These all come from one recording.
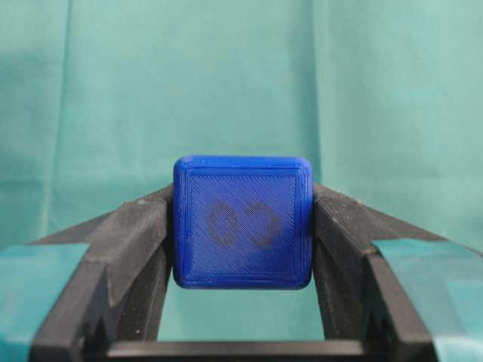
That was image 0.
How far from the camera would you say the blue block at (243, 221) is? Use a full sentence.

From the viewpoint of this photo, the blue block at (243, 221) is 14 cm away.

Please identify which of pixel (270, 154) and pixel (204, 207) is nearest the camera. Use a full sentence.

Of pixel (204, 207) and pixel (270, 154), the one nearer the lens is pixel (204, 207).

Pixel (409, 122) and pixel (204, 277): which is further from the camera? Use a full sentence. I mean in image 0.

Comparing how far pixel (409, 122) and pixel (204, 277) are from the camera, the farther is pixel (409, 122).

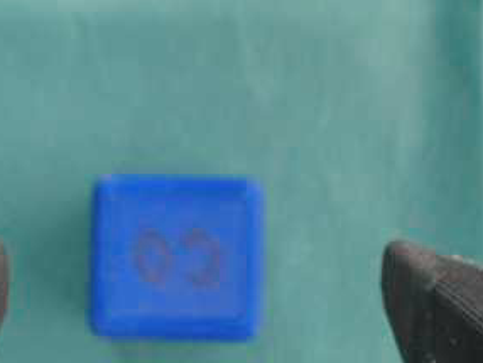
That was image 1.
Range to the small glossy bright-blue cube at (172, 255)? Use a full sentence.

The small glossy bright-blue cube at (172, 255) has a depth from the camera of 24 cm.

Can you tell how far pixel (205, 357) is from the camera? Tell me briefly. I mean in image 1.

Measured from the camera, pixel (205, 357) is 29 cm away.

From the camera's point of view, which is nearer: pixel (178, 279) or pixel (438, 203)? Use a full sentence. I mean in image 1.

Between pixel (178, 279) and pixel (438, 203), the one closer to the camera is pixel (178, 279).

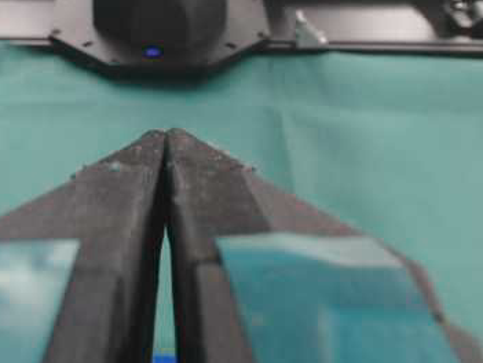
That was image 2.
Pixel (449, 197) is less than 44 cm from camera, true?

No

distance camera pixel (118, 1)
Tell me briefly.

The distance between the lens and pixel (118, 1) is 75 cm.

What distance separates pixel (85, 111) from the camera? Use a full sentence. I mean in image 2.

The distance from the camera to pixel (85, 111) comes out to 70 cm.

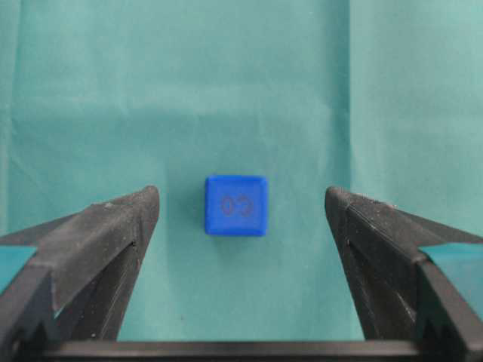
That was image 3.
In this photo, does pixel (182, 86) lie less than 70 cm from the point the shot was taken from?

Yes

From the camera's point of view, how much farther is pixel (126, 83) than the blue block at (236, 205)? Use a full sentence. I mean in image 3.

The range offset of pixel (126, 83) beyond the blue block at (236, 205) is 5 cm.

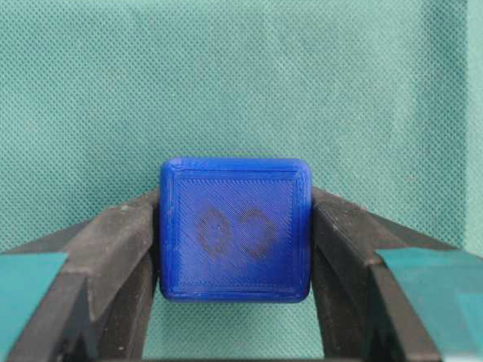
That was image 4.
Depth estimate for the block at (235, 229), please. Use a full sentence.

From the viewpoint of this photo, the block at (235, 229) is 14 cm away.

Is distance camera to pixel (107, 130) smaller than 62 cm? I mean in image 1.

Yes

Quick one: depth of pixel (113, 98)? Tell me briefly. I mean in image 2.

Pixel (113, 98) has a depth from the camera of 72 cm.

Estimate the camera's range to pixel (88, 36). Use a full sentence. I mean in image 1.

Seen from the camera, pixel (88, 36) lies at a depth of 29 cm.

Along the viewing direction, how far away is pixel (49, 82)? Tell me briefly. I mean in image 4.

Pixel (49, 82) has a depth from the camera of 16 cm.

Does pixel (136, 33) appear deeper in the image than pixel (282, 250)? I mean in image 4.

Yes

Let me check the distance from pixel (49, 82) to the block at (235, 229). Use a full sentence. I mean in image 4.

The distance of pixel (49, 82) from the block at (235, 229) is about 8 cm.

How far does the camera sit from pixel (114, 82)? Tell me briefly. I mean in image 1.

By my estimate, pixel (114, 82) is 29 cm from the camera.

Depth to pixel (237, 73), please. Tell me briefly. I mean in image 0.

Measured from the camera, pixel (237, 73) is 46 cm away.

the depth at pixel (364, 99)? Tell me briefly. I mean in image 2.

From the lens, pixel (364, 99) is about 75 cm away.

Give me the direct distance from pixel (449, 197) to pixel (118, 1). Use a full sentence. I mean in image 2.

A string stretched from pixel (449, 197) to pixel (118, 1) would measure 32 cm.

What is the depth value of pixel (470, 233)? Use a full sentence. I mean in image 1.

Seen from the camera, pixel (470, 233) lies at a depth of 29 cm.

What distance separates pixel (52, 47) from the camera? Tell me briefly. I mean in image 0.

Pixel (52, 47) lies at roughly 46 cm from the camera.

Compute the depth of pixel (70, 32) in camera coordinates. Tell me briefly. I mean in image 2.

Pixel (70, 32) is at a depth of 77 cm.

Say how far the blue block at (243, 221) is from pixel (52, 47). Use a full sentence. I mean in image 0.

distance from the blue block at (243, 221) to pixel (52, 47) is roughly 39 cm

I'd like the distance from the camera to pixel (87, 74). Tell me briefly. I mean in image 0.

Looking through the camera, pixel (87, 74) is about 46 cm away.

